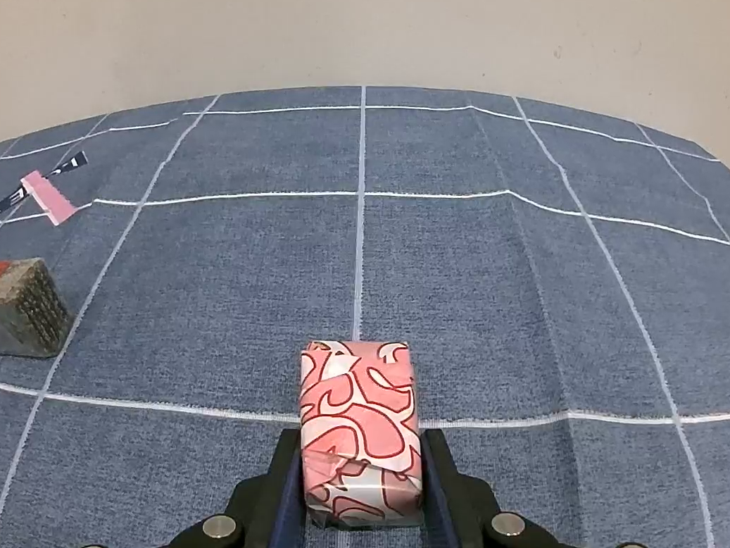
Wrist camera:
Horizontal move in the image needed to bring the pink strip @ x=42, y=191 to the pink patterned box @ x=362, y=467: right.
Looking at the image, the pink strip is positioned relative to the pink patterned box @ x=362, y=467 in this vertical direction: up.
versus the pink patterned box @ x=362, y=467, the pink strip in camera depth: farther
